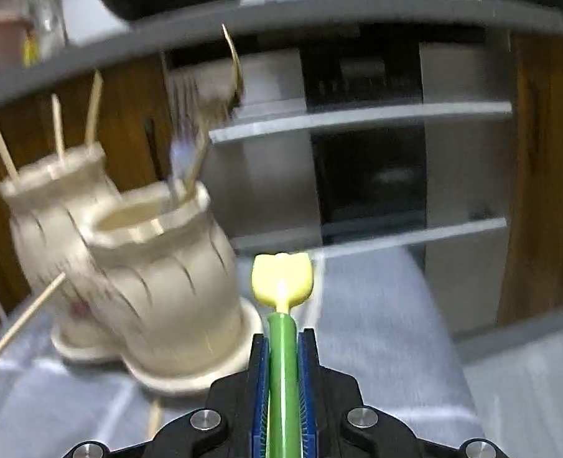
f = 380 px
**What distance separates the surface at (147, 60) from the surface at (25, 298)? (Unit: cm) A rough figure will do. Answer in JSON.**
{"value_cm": 51}

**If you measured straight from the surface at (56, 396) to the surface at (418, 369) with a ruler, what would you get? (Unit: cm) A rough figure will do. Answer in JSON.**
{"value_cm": 26}

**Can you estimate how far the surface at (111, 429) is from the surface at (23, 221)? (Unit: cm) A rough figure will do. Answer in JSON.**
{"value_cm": 15}

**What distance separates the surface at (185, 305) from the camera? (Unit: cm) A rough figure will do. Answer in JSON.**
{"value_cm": 20}

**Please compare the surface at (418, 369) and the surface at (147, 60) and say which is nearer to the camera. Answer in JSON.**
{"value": "surface at (418, 369)"}

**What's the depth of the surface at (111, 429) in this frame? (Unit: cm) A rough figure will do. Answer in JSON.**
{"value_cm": 21}

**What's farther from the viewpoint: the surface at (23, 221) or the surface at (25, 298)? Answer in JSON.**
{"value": "surface at (25, 298)"}

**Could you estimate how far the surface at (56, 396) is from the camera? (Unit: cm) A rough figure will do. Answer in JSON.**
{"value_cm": 24}

